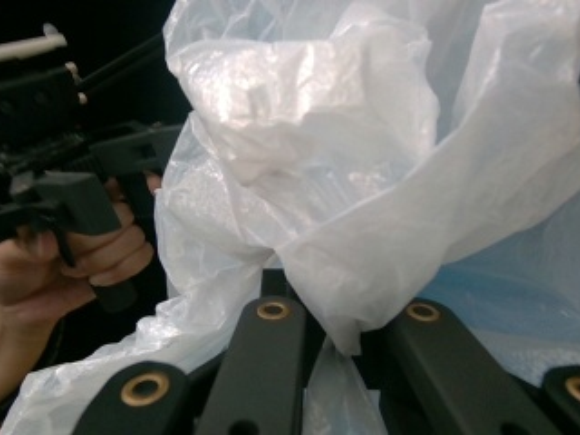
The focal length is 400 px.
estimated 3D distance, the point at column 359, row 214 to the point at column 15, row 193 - 158 mm
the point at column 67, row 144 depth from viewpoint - 222 mm
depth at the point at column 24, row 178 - 184 mm
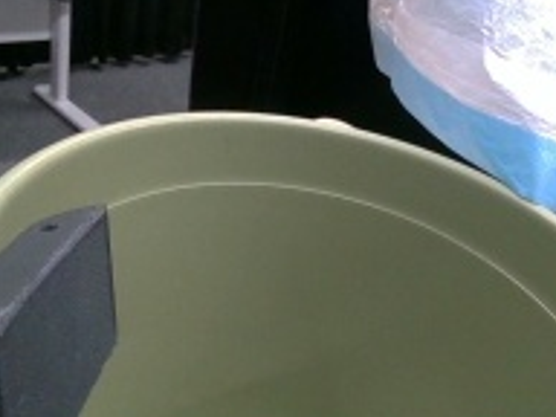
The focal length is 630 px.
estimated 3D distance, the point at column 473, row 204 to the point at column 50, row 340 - 218 mm
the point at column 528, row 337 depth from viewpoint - 248 mm
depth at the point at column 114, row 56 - 2615 mm
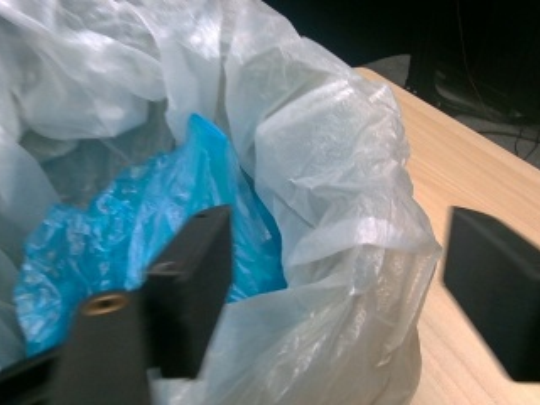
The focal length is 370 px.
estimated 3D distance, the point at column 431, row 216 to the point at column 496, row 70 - 1300 mm
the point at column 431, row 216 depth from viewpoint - 355 mm
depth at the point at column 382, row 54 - 1533 mm
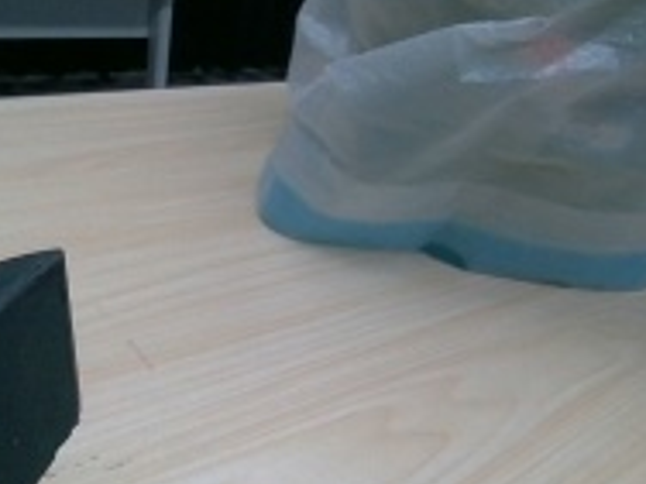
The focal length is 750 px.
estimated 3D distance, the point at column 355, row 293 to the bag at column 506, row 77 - 121 mm
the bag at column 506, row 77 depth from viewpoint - 333 mm
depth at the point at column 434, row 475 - 261 mm
